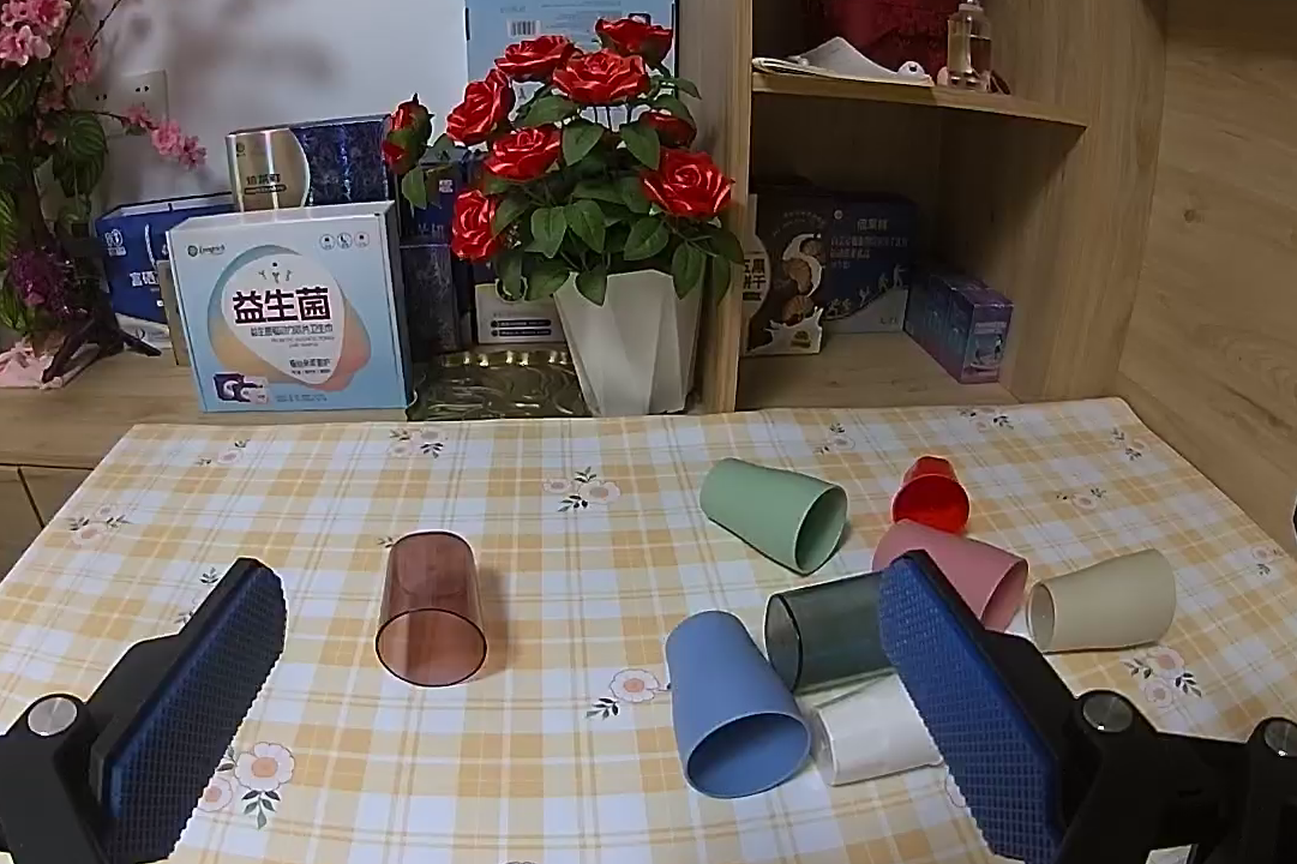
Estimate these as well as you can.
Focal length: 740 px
**Question:** With the gripper camera fixed, should the brown opaque cup seen at [432, 641] be shifted right or left to centre it horizontally?
**Answer:** Right.

**Question:** Could you check if the pink cup seen at [991, 581] is to the left or right of the green cup seen at [792, 516] in this image?
**Answer:** Right.

**Question:** Based on the image, is the green cup seen at [792, 516] less than 26 millimetres across? (yes/no)
**Answer:** No.

**Question:** Left or right: in which direction does the red cup seen at [931, 495] need to move to be horizontally centred, with the camera kept still?
**Answer:** Left.

**Question:** With the red cup seen at [931, 495] as the fixed target, is the brown opaque cup seen at [432, 641] moved down or up in the image?
**Answer:** Up.

